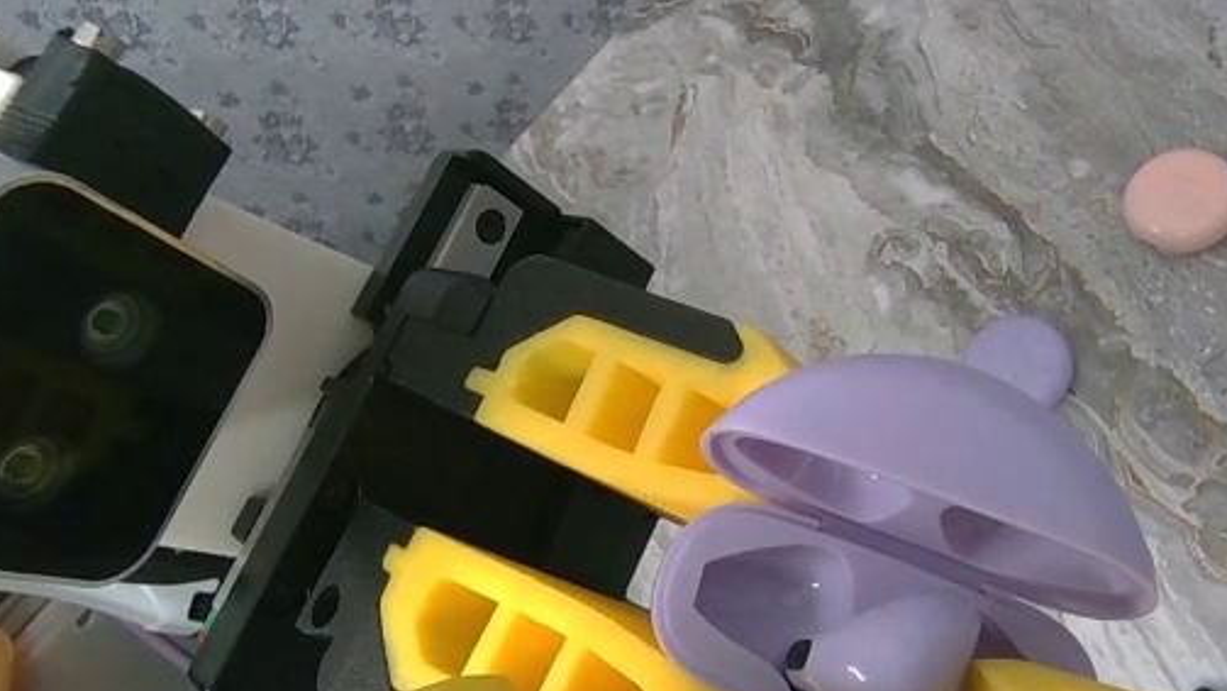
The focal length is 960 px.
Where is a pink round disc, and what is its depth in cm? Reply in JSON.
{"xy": [1189, 191], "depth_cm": 42.0}
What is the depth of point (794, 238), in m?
0.541
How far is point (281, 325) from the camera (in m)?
0.149
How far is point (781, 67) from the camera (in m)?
0.601
